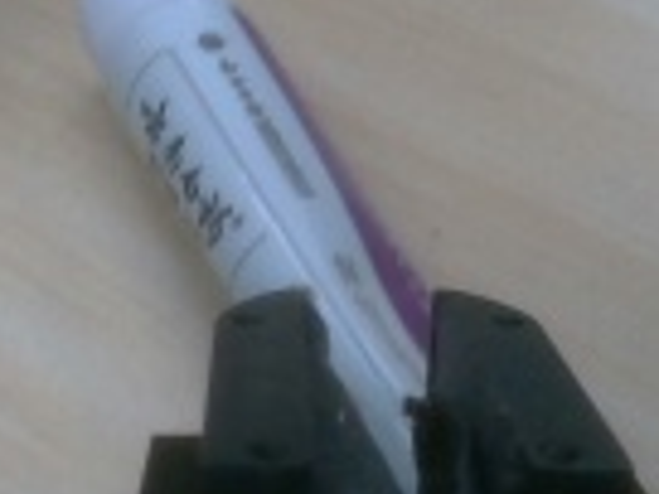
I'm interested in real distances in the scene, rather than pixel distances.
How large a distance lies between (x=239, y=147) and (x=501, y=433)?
0.279 ft

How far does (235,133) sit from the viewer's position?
159mm

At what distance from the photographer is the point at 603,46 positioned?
0.215 metres

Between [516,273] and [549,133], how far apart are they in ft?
0.108

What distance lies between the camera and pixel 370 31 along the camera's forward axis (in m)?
0.218

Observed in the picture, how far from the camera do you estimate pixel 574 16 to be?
0.719 feet

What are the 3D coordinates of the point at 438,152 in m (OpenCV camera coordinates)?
(0.020, -0.017, 0.200)

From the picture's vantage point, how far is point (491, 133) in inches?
7.96

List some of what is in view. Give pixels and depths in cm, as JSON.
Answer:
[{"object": "tube", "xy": [239, 162], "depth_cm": 15.5}]

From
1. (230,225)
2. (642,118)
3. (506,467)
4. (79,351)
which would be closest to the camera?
(506,467)

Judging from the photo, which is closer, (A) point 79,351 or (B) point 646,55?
(A) point 79,351

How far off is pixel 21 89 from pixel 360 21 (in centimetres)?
7.0

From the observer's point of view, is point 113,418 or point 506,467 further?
point 113,418

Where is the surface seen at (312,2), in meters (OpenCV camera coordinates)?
(-0.004, -0.051, 0.223)

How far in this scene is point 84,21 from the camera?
0.189 m

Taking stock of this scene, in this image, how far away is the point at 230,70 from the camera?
0.548 ft

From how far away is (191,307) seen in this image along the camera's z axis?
176mm

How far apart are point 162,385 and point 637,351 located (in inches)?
3.05
